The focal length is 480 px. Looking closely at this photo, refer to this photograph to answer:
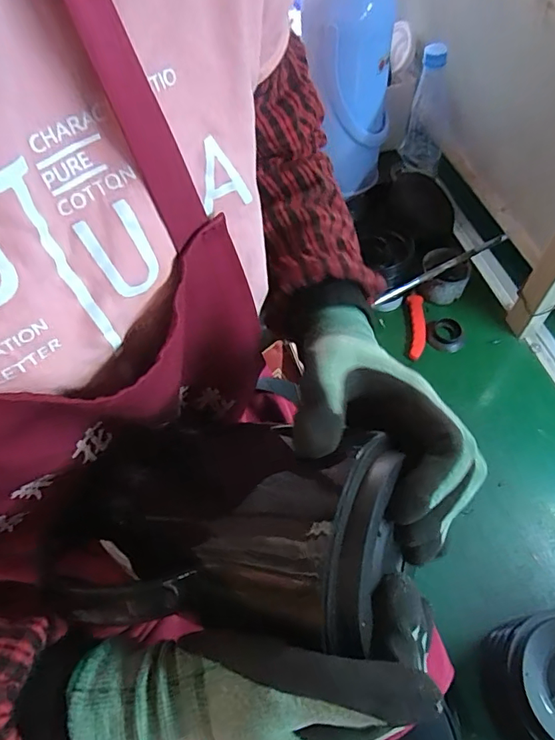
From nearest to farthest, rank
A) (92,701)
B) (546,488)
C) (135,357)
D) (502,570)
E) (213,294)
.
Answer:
(92,701) → (135,357) → (213,294) → (502,570) → (546,488)

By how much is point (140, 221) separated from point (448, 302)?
1.930ft

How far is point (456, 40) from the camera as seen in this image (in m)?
0.78

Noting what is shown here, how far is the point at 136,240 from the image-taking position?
0.23 meters

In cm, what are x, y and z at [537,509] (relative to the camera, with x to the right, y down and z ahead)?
(32.1, 17.3, 54.1)

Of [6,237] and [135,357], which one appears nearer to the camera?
[6,237]

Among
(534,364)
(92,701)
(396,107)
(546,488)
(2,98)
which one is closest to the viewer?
(2,98)

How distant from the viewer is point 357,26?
0.68 meters

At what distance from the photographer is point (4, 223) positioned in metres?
0.19

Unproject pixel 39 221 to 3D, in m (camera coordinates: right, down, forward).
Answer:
(-0.089, -0.055, 0.201)

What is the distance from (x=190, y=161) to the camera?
0.24 meters

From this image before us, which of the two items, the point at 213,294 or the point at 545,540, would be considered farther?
the point at 545,540

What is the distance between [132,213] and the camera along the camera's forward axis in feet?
0.73

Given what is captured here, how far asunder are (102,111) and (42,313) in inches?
3.30

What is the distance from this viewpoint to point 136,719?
204 millimetres

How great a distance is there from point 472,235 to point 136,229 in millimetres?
730

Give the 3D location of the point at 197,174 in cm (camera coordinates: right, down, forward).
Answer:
(-3.6, -9.4, 25.0)

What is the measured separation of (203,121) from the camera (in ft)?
0.80

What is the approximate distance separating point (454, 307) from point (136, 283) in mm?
593

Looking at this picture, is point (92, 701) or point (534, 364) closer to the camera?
point (92, 701)

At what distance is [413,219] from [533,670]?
0.63m

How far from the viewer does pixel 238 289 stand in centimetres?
30.2

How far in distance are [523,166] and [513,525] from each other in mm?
488
